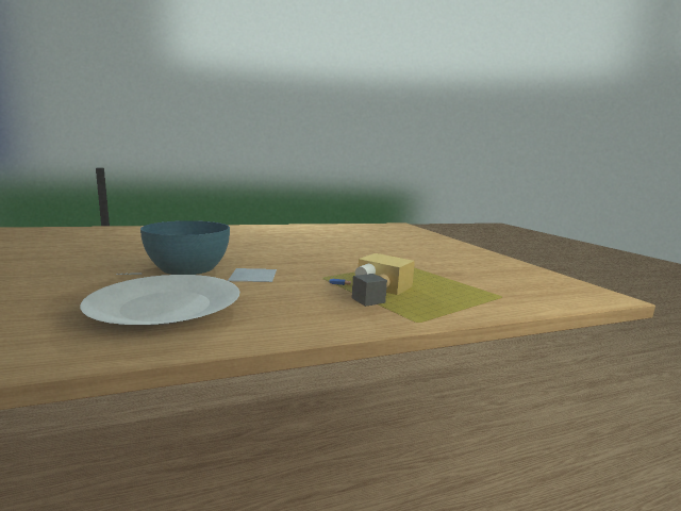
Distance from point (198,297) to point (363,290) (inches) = 11.5 in
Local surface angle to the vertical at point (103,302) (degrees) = 69 degrees
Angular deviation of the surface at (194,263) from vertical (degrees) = 29 degrees
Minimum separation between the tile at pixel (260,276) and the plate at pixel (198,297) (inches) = 2.0 in
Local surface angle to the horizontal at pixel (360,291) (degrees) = 90 degrees
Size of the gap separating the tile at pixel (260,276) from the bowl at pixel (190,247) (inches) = 1.5 in
